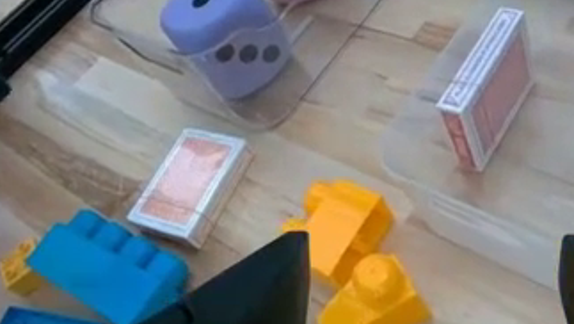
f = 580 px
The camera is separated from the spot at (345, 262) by 0.366 metres.
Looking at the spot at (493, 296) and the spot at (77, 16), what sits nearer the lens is the spot at (493, 296).
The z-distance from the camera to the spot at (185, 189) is 0.471 metres.
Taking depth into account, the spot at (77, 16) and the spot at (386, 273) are 0.570 metres apart.
